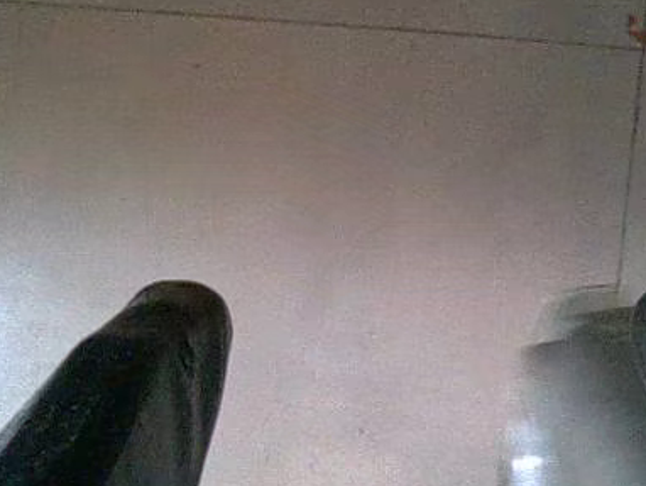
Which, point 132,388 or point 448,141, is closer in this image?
point 132,388

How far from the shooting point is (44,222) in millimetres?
603

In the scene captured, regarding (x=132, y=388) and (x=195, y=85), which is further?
(x=195, y=85)

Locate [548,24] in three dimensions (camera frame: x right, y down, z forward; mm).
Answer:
(178, -172, 539)

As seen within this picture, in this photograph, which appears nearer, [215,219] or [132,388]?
[132,388]

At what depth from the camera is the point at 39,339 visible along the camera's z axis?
593 mm

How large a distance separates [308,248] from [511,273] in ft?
0.530

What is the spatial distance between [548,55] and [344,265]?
231 millimetres

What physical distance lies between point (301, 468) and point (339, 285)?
14.7cm

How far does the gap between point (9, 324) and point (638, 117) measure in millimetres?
538

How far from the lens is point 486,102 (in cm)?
54.2

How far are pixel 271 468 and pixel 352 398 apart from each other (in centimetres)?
8.5

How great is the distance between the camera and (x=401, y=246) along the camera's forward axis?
543 mm

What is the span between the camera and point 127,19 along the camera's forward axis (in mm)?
606

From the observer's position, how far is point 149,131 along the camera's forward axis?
23.38 inches

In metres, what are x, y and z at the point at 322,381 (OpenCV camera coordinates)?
(0.000, 0.109, 0.543)

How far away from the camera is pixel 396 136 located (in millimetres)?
554

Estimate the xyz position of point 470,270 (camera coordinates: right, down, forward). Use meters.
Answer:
(0.115, 0.021, 0.530)

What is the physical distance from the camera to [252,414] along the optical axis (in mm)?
550

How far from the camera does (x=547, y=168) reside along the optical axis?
0.528 m

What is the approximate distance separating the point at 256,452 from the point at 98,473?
20.03 inches
